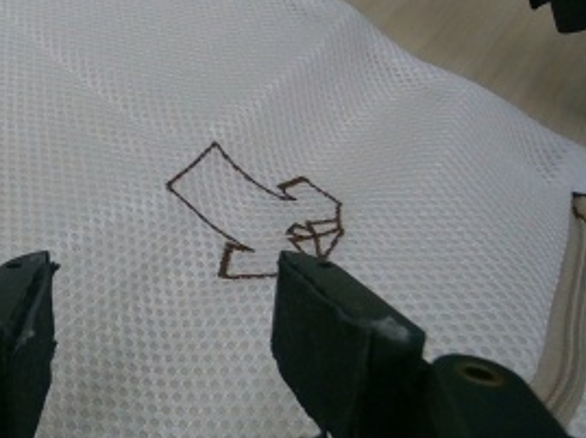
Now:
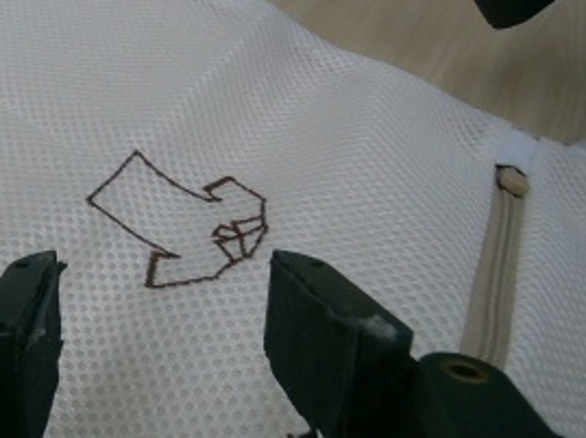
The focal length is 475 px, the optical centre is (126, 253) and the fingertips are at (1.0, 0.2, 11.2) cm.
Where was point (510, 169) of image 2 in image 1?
out of view
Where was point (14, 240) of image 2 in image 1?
[92, 217]
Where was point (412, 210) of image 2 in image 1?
[490, 228]
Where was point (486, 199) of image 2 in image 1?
[565, 225]
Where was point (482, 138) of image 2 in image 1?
[560, 164]
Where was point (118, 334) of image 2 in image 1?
[190, 319]
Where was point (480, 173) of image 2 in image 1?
[557, 199]
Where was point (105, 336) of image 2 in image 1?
[177, 320]
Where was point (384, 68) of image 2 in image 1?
[464, 83]
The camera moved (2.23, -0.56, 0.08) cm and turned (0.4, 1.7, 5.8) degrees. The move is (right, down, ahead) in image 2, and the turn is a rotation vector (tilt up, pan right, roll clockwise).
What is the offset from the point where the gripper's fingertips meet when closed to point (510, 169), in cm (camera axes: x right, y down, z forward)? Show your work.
Same point in image 1: out of view, so can't triangulate
Depth by eye: about 21.2 cm
Right of the camera: about 17.4 cm
Down from the camera: about -3.8 cm
From the fingertips = (right, down, depth) - fingertips = (17.4, -3.8, 21.2) - (1.0, 0.2, 11.2) = (16.4, -4.0, 10.0) cm
Between the fingers? no
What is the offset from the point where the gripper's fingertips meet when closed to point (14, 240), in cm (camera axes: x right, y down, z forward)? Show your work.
Same point in image 1: (92, 217)
Lens distortion: small
Without the rotation = (92, 217) rotated by (-0.4, -1.7, -5.8) degrees = (75, 225)
Parallax in x = 75 - 14 = 61 px
Pixels from centre = 75 - 126 = -51 px
Depth = (focal length * move right - pixels from centre * move ahead) / parallax = (475 * 2.23 - (-51) * 0.08) / 61 = (1059.25 - (-4.08)) / 61 = 1063.33 / 61 = 17.4 cm
Right of the camera = (x - centre x) * depth / focal length = (14 - 126) * 17.4 / 475 = -4.1 cm
Down from the camera = (y - centre y) * depth / focal length = (240 - 253) * 17.4 / 475 = -0.5 cm
From the fingertips = (right, down, depth) - fingertips = (-4.1, -0.5, 17.4) - (1.0, 0.2, 11.2) = (-5.1, -0.7, 6.2) cm
Between the fingers? no
